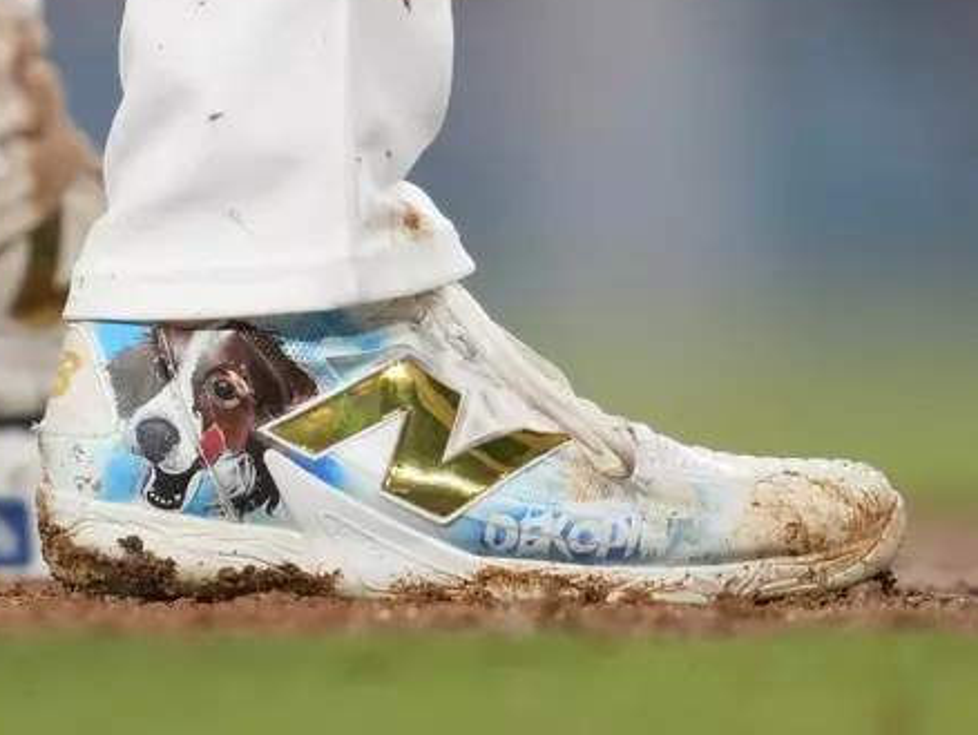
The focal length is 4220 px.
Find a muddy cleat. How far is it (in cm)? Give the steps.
Pixel: (409, 474)
Opposite edges: (41, 434), (898, 528)
Apparent size = sqrt((898 - 41)**2 + (528 - 434)**2) = 862 px
Physical size ~ 30.7 cm
Depth = focal length * physical size / apparent size = 4220 * 30.7 / 862 = 150.3 cm
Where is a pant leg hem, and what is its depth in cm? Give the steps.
Pixel: (266, 284)
Opposite edges: (65, 311), (472, 266)
Apparent size = sqrt((472 - 65)**2 + (311 - 266)**2) = 409 px
Physical size ~ 14.4 cm
Depth = focal length * physical size / apparent size = 4220 * 14.4 / 409 = 148.6 cm
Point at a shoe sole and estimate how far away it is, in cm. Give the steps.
Pixel: (387, 559)
Opposite edges: (45, 546), (876, 573)
Apparent size = sqrt((876 - 45)**2 + (573 - 546)**2) = 831 px
Physical size ~ 29.5 cm
Depth = focal length * physical size / apparent size = 4220 * 29.5 / 831 = 149.8 cm
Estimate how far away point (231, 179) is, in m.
1.480
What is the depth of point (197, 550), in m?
1.496
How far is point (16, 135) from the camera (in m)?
1.932
